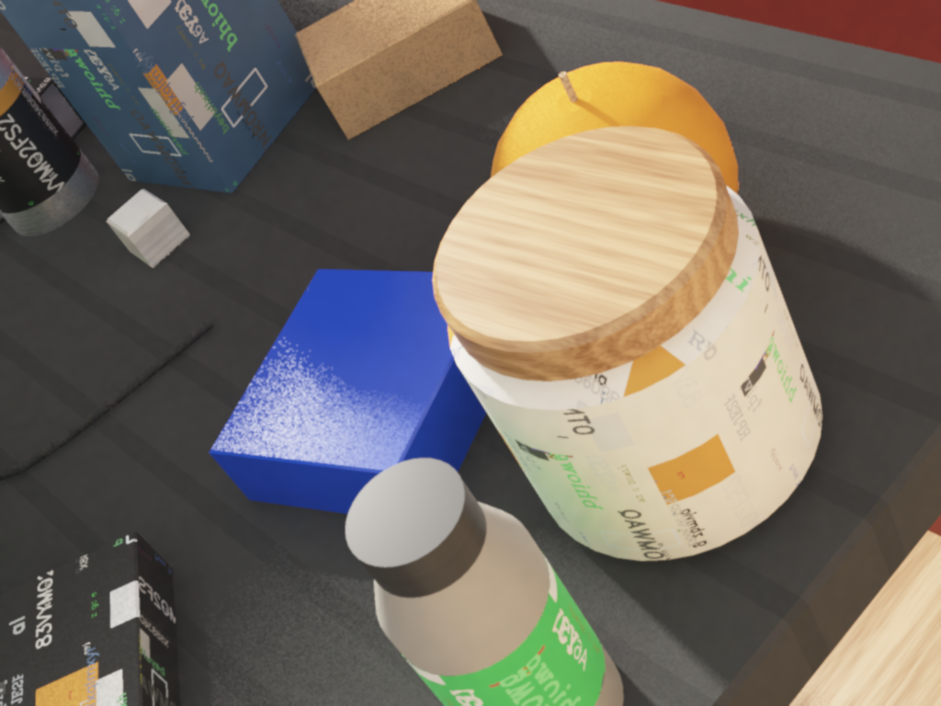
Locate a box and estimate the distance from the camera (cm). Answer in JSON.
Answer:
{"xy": [350, 393], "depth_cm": 46.6}

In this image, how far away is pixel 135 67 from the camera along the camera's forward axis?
1.912ft

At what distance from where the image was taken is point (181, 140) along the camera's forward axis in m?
0.611

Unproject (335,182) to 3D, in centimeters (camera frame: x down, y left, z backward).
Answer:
(-7.0, 5.6, -60.1)

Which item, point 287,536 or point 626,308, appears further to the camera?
point 287,536

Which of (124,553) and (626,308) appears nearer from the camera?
(626,308)

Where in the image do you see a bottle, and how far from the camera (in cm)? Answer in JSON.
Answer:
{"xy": [473, 596], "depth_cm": 33.2}

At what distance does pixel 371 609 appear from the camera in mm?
441

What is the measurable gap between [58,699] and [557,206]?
211mm

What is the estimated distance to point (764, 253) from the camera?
1.231 ft

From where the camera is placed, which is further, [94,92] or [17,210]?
[17,210]

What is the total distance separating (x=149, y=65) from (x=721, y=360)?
0.315 metres

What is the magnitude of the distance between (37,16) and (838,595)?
394 millimetres

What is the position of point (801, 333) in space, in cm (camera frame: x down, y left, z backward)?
(-0.6, -10.1, -44.5)

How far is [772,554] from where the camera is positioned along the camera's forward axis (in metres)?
0.397

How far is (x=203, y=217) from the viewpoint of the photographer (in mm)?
624

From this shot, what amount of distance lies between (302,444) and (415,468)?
0.126 metres

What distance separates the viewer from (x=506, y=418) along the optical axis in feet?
1.241

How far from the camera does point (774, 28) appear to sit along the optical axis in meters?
0.550
